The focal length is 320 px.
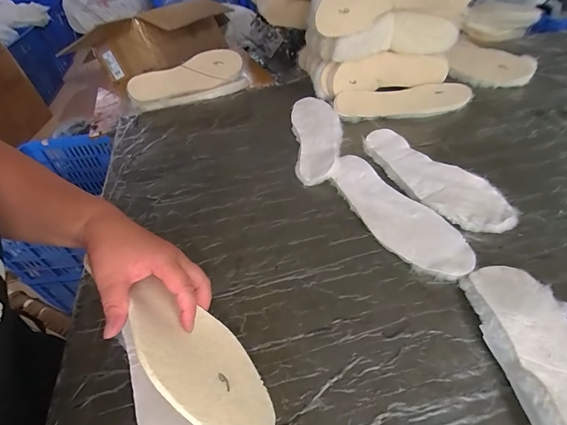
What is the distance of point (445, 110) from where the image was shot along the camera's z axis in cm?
65.2

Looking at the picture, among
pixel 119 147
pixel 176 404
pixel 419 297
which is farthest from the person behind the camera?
pixel 119 147

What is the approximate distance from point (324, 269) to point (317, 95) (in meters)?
0.441

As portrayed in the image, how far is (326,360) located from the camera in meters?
0.347

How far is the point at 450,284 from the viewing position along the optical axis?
39.1 centimetres

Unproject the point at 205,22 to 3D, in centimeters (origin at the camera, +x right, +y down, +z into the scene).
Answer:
(-34.7, -84.9, 144.3)

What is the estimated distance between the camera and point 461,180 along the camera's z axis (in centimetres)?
49.1

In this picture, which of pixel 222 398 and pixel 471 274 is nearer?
pixel 222 398

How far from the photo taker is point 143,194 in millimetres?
566

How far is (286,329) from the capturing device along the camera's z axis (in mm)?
376

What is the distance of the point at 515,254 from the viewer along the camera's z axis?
1.377 ft

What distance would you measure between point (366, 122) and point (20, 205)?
577 millimetres

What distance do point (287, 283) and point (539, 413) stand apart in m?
0.268

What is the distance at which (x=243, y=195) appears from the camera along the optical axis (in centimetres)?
54.8

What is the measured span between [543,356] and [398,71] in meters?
0.608

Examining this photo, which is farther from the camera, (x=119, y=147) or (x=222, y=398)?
(x=119, y=147)

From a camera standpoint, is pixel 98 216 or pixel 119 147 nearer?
pixel 98 216

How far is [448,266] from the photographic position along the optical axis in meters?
0.399

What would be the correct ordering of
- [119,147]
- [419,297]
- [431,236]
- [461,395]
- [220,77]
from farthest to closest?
[220,77] > [119,147] > [431,236] > [419,297] > [461,395]

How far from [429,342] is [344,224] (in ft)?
0.630

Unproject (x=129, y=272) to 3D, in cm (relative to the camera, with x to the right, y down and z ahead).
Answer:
(-14.5, 5.6, 30.4)

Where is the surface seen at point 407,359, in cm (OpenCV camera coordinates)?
(13.2, 15.6, 34.2)

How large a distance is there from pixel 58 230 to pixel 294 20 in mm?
706
